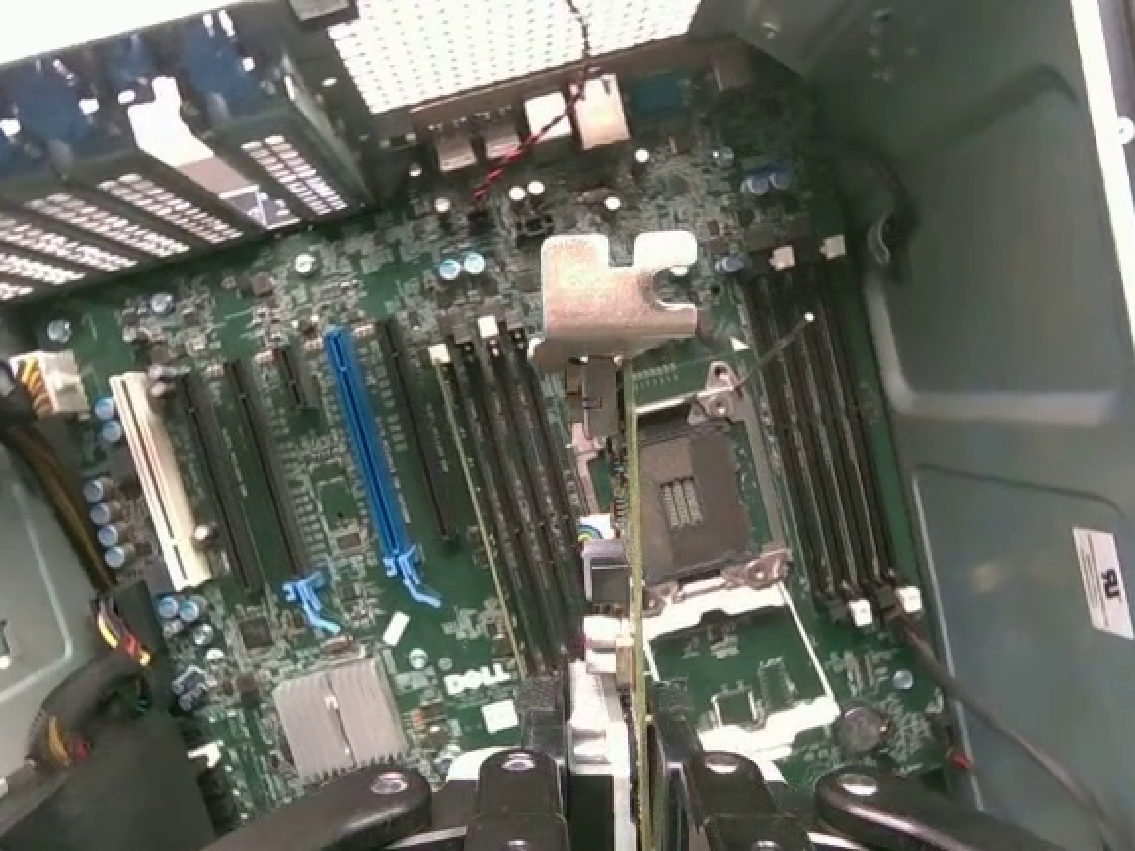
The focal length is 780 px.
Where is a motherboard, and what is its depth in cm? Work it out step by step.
Position in the image: (366, 510)
Endpoints: (106, 547), (883, 406)
Size in the image = sqrt((883 - 106)**2 + (547 - 406)**2) = 790 px
True size ~ 31.8 cm
Distance = focal length * true size / size in the image = 780 * 31.8 / 790 = 31.4 cm
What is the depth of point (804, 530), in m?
0.319
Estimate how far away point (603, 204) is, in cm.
30.5
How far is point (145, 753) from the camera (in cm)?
27.3
